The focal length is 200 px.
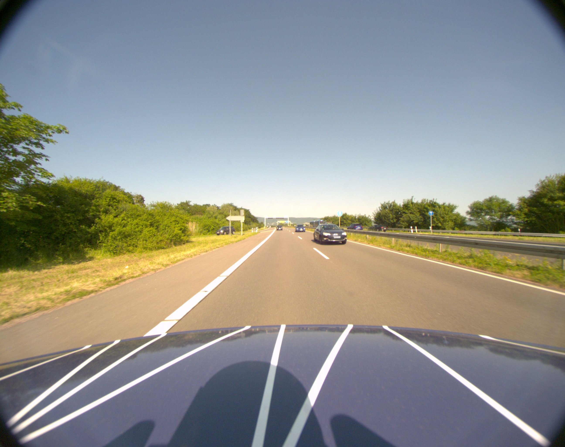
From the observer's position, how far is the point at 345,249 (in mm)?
11974

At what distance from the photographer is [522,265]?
626cm

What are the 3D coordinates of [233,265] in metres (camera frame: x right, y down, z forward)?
(-2.12, 1.68, 8.39)

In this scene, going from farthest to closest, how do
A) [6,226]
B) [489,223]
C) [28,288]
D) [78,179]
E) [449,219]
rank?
[449,219]
[489,223]
[78,179]
[6,226]
[28,288]

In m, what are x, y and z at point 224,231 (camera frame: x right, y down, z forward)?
(-11.04, 1.14, 36.97)

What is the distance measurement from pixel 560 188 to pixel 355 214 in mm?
44826

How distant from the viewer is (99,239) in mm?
12529

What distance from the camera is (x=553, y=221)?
27.0m

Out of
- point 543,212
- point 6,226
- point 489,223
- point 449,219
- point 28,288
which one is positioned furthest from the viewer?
point 449,219

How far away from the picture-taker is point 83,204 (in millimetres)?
13437

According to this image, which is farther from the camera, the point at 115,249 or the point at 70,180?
the point at 70,180

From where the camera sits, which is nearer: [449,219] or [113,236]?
[113,236]

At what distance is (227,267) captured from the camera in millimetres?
8091

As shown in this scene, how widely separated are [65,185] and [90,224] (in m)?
3.39

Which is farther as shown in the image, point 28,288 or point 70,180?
point 70,180

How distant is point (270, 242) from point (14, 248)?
49.5 ft

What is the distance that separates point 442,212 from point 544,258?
38721 millimetres

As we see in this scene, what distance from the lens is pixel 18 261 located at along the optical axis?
10.8 metres

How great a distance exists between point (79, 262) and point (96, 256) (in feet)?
2.82

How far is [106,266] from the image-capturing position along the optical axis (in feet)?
31.8

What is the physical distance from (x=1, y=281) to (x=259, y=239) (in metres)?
17.2

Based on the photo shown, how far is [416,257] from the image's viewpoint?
9.19 metres

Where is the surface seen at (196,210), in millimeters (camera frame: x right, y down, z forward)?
(-32217, -5540, 72955)
